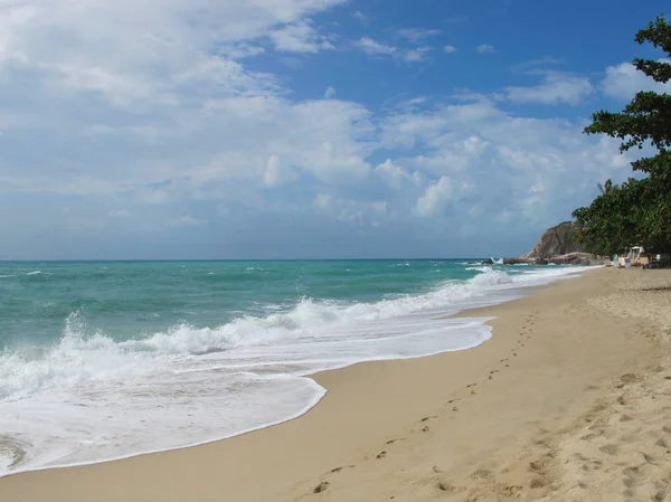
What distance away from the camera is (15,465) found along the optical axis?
4.75 m

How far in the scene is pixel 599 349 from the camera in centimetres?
898

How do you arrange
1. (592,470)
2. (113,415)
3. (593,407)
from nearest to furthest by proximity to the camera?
(592,470) → (593,407) → (113,415)

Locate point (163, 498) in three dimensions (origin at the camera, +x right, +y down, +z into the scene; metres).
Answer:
(-1.40, 2.02, 3.95)

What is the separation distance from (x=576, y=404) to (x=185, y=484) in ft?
14.0

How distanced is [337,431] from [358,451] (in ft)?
2.42

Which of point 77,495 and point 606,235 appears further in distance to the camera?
point 606,235

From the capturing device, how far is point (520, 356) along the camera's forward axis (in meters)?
8.91

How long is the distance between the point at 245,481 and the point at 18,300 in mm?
22827

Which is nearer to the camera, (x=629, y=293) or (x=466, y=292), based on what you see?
(x=629, y=293)

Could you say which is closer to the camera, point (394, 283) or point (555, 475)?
point (555, 475)

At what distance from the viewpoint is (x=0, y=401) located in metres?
7.10

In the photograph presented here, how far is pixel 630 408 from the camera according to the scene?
15.7 ft

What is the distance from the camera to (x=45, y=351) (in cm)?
1117

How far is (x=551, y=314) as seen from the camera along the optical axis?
15320mm

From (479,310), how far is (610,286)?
1244cm

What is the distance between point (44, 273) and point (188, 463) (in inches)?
2316

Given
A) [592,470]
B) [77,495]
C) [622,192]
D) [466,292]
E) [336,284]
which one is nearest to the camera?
[592,470]

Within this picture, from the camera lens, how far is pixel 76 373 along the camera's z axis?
339 inches

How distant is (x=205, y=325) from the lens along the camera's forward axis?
15375 mm

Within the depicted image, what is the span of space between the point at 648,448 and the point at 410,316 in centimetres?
1332

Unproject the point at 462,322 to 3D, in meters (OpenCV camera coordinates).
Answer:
(3.85, 2.17, 14.67)

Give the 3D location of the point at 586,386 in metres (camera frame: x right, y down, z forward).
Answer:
(3.29, 1.77, 6.33)
